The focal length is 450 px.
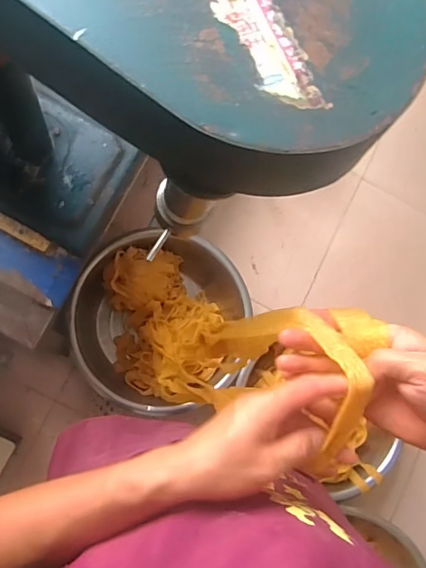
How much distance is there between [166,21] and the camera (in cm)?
34.4

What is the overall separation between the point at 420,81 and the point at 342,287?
1348mm

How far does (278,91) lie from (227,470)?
0.279 meters

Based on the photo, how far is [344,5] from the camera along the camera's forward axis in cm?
39.1

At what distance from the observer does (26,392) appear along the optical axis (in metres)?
1.325

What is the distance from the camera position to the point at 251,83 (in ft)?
1.142

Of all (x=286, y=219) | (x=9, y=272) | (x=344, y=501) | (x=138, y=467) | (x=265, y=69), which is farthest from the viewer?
(x=286, y=219)

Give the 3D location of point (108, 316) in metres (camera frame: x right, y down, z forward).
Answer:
(-0.342, 0.109, 1.429)

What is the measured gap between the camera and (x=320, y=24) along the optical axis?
37.8cm

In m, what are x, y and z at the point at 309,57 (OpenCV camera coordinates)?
(0.071, -0.170, 0.367)

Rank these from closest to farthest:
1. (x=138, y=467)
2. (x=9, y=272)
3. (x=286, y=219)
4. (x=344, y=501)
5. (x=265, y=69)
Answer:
(x=138, y=467) < (x=265, y=69) < (x=9, y=272) < (x=344, y=501) < (x=286, y=219)

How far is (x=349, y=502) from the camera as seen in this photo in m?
1.361

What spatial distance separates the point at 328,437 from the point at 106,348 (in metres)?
1.126

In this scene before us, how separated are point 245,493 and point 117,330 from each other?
1.159 meters

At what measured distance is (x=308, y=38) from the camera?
0.372 metres

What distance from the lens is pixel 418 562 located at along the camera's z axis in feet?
4.393

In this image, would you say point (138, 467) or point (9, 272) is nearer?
point (138, 467)

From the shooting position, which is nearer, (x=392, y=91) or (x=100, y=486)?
(x=100, y=486)

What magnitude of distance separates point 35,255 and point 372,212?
4.083 ft

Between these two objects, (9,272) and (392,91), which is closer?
(392,91)

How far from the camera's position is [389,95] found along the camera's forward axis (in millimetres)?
373

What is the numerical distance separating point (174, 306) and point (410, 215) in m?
0.958

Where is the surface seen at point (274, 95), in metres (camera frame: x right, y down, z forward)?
(0.043, -0.137, 0.351)
